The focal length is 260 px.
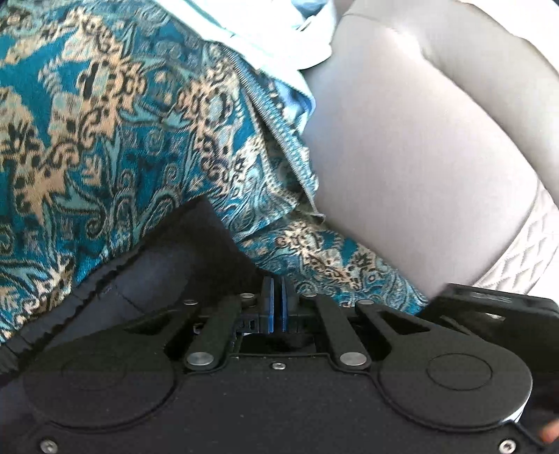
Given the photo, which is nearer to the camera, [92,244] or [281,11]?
[92,244]

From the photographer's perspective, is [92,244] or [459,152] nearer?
[92,244]

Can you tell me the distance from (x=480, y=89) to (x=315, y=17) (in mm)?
232

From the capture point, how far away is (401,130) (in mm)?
246

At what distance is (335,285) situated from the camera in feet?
0.803

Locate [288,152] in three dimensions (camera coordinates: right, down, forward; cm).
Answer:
(0.8, -6.3, 23.8)

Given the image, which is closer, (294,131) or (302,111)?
(294,131)

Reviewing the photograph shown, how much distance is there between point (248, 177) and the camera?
0.231m

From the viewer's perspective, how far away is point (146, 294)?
0.148m

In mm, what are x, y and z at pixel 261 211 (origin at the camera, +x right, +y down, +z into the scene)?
(-17, -8, 253)

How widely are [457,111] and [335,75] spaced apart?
0.483 feet

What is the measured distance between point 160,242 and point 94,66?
0.125 metres

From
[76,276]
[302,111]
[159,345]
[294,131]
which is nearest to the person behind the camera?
[159,345]

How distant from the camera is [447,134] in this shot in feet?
0.750

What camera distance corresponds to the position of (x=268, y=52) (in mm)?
217

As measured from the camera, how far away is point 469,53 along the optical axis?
20.3cm

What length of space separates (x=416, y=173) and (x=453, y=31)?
0.198 metres

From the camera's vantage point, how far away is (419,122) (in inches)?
9.36

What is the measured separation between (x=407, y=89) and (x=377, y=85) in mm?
35

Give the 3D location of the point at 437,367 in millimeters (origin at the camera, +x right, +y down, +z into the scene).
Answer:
(41, 38, 50)

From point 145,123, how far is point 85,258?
0.089 m

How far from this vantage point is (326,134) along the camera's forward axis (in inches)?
10.95

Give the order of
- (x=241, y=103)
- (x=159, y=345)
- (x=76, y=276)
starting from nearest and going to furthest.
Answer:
1. (x=159, y=345)
2. (x=76, y=276)
3. (x=241, y=103)
